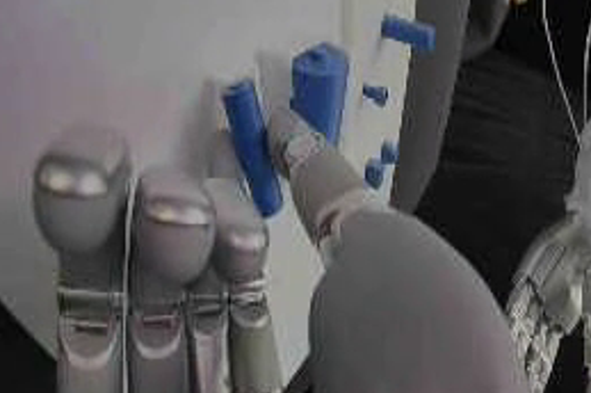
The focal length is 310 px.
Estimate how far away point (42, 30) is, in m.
0.074
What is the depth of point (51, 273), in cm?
10.5
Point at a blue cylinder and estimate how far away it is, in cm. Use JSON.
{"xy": [322, 69], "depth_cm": 14.3}
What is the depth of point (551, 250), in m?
0.268
